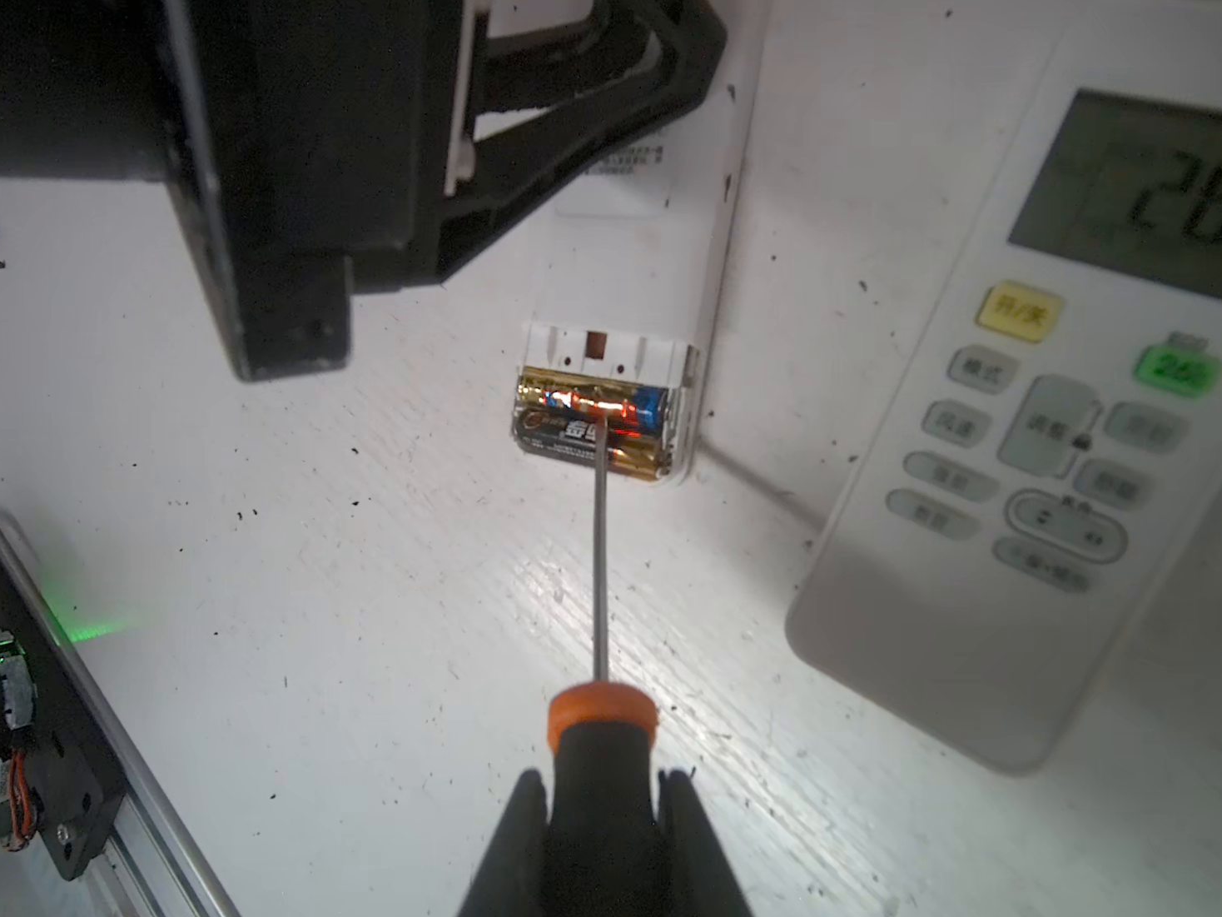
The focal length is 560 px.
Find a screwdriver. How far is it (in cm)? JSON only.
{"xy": [604, 865], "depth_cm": 7.3}
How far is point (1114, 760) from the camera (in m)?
0.115
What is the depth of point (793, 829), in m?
0.144
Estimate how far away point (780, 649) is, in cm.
14.3
